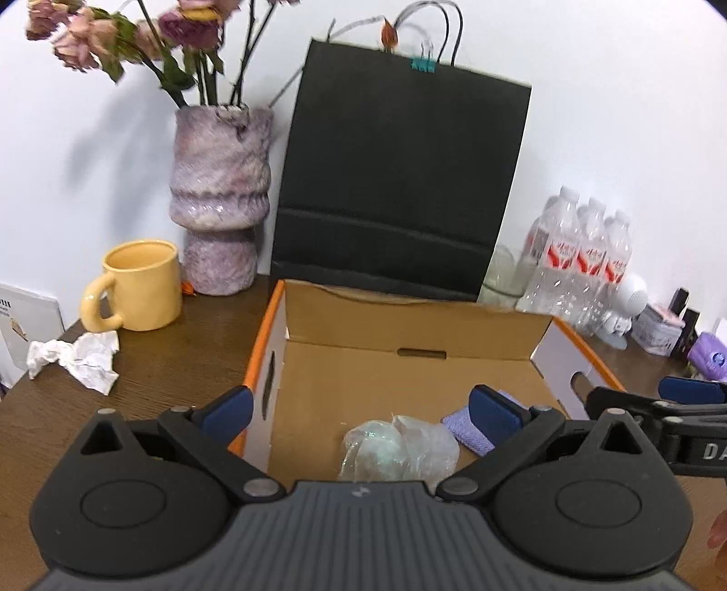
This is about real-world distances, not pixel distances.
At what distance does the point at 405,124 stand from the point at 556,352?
314mm

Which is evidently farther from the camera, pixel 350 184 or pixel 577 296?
pixel 577 296

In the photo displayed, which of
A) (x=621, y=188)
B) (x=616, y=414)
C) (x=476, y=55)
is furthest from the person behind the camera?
(x=621, y=188)

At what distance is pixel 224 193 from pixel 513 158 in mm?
322

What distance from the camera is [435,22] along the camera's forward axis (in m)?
0.338

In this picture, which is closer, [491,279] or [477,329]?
[477,329]

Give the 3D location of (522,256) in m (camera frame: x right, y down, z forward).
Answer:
(0.255, -0.077, 0.494)

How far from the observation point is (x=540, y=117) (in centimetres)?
39.5

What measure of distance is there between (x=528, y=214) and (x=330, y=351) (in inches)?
14.45

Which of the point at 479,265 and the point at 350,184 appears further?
the point at 479,265

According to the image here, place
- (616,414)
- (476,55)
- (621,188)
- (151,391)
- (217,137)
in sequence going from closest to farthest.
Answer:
(616,414) < (151,391) < (217,137) < (476,55) < (621,188)

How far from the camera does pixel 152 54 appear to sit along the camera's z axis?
24.6 cm

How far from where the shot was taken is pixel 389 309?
0.353 m

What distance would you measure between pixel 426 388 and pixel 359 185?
22.5cm

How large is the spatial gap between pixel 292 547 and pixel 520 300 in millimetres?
505

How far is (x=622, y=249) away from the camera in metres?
0.430

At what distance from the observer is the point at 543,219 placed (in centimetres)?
45.2

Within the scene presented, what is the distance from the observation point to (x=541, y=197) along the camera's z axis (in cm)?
45.4

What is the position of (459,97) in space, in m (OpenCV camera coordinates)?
(0.104, -0.223, 0.305)

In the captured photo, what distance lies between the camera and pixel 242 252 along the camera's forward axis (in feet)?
1.356

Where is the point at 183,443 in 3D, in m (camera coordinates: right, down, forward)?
(-0.045, 0.035, 0.071)

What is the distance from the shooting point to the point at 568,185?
441mm

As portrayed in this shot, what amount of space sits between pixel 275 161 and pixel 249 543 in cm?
46.0
